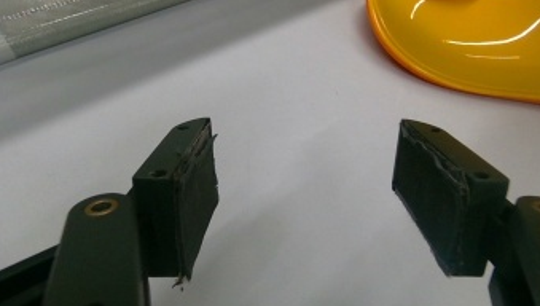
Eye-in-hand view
The surface at (477, 281) is at a depth of 13.6 cm.
The camera sees the surface at (324, 244) at a depth of 13.8 cm.
The surface at (371, 102) is at a depth of 18.6 cm.
Measured from the camera, the surface at (97, 128) is 15.6 cm away.
From the lens, the surface at (512, 37) is about 18.2 cm away.
Between the surface at (150, 74) and the surface at (90, 166), the greater distance from the camera belongs to the surface at (150, 74).
The surface at (90, 166) and the surface at (97, 128) sit about 2.0 cm from each other.
